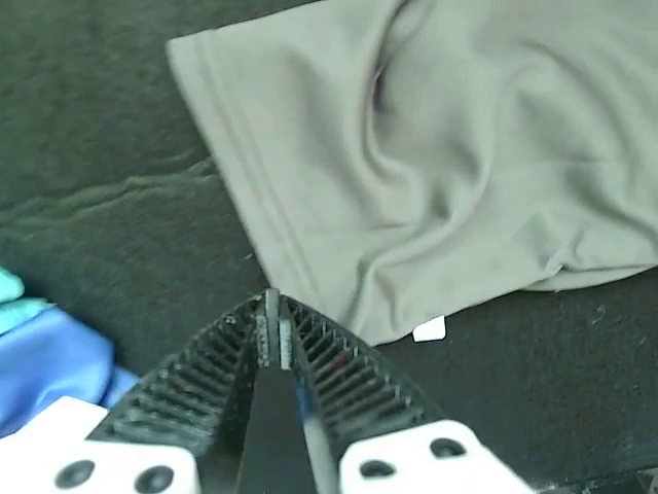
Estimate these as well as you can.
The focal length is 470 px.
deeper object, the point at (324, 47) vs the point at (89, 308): point at (89, 308)
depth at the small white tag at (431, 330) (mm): 240
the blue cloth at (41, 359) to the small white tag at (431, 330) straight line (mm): 192
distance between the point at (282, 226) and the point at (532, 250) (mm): 120
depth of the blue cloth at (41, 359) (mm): 225
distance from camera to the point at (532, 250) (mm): 226
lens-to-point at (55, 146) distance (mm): 203
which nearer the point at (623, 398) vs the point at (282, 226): point at (282, 226)
